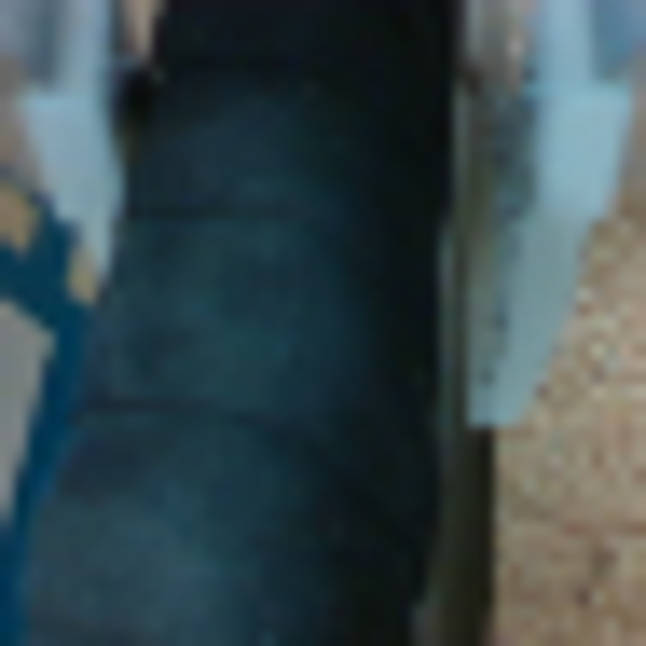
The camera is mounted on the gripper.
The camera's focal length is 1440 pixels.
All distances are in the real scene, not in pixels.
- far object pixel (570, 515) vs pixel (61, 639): Pixel (570, 515).
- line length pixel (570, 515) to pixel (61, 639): 167 mm.
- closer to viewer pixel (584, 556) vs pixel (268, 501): Pixel (268, 501).
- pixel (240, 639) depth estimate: 104 mm.
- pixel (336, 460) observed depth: 114 mm.
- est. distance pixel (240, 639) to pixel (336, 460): 17 mm.
